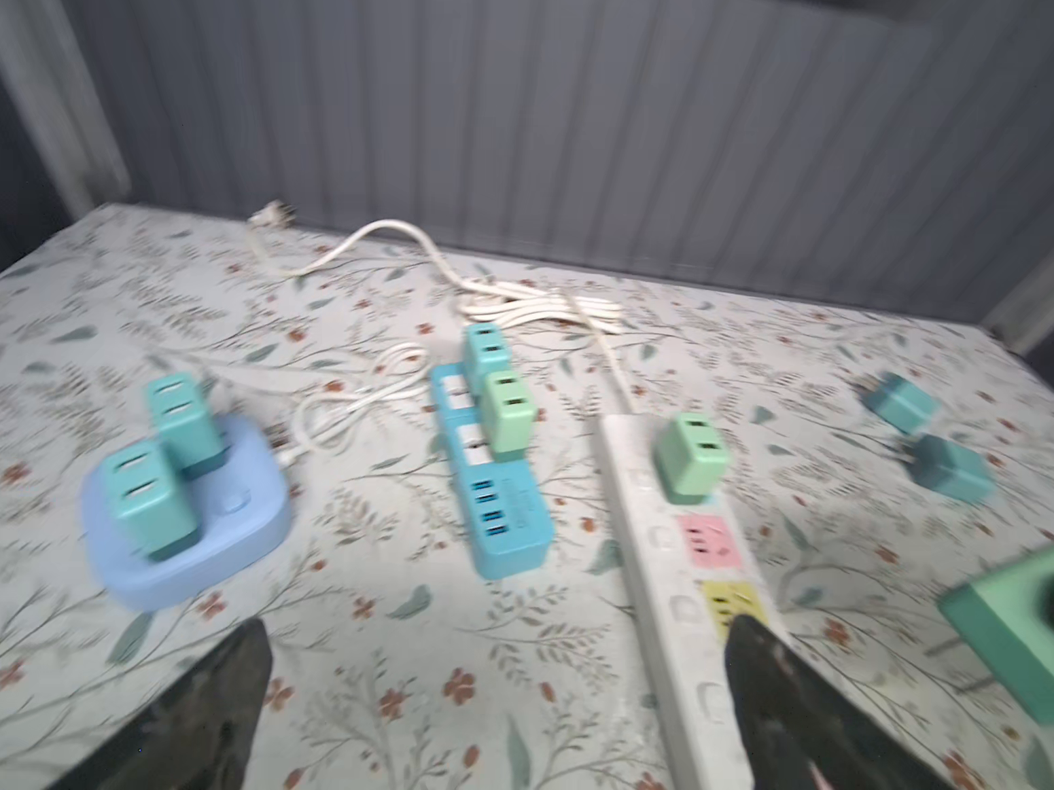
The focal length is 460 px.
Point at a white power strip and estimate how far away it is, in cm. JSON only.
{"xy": [693, 576], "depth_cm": 27.5}
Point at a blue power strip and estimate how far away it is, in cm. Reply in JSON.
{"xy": [512, 528], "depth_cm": 28.3}
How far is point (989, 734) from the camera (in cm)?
26.5
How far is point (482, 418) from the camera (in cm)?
31.9
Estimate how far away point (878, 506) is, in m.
0.373
